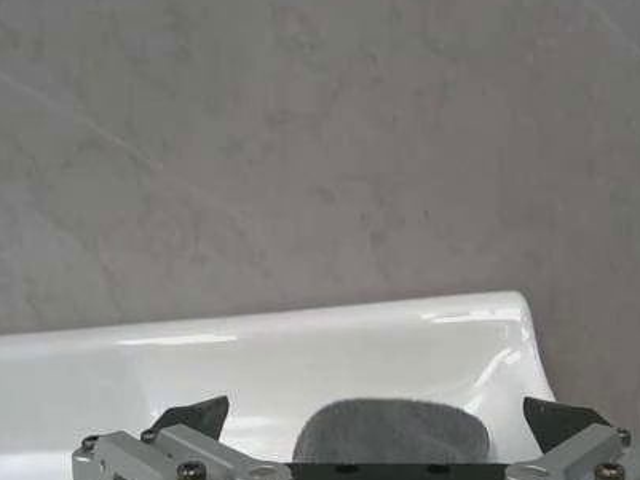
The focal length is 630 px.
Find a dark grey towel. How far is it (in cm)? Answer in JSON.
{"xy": [390, 431], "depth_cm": 27.1}
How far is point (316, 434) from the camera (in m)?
0.28
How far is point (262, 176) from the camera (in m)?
0.33
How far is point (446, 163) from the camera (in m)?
0.32
